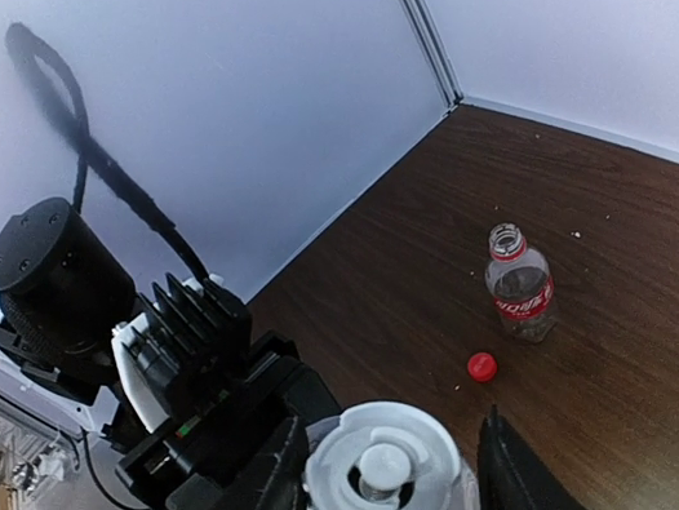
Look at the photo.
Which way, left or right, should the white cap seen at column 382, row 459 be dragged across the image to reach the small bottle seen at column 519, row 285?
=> right
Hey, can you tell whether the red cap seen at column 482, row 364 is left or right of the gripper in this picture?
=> right
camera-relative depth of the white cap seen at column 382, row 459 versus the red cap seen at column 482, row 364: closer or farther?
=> closer
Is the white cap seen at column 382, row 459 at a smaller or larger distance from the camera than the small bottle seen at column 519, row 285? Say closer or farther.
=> closer
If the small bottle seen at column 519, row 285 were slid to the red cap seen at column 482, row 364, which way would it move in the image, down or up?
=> down
